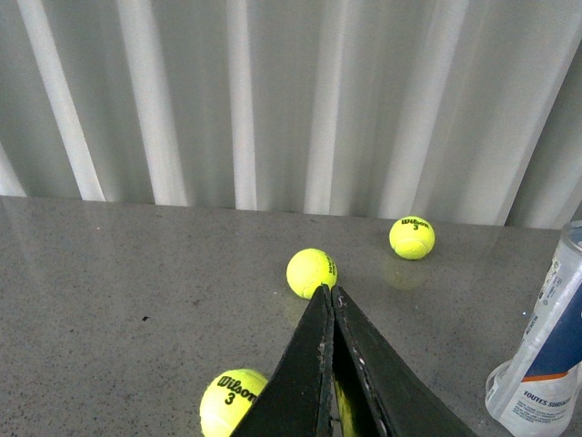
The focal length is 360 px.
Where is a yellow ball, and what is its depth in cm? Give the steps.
Location: (411, 232)
Edge pixels: (389, 237), (435, 237)
Size in pixels = 435 - 389 = 46 px
Real size: about 6.8 cm
Depth = focal length * real size / size in pixels = 360 * 6.8 / 46 = 53.2 cm
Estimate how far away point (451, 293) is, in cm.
52.2
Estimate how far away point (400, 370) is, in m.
0.069
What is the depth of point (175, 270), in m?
0.527
